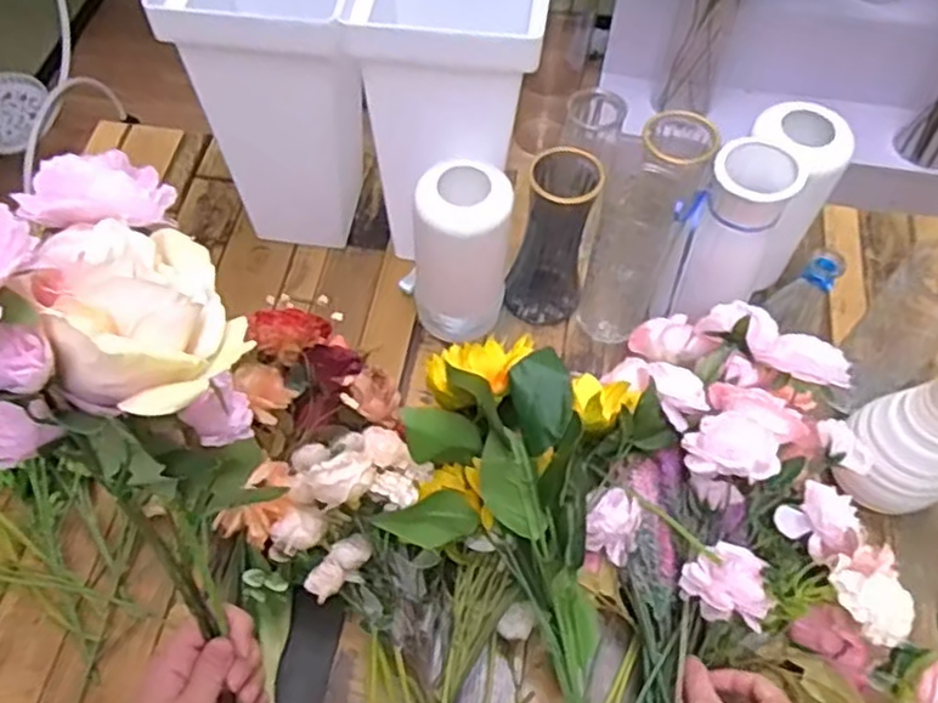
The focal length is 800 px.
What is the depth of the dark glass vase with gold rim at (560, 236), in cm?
82.3
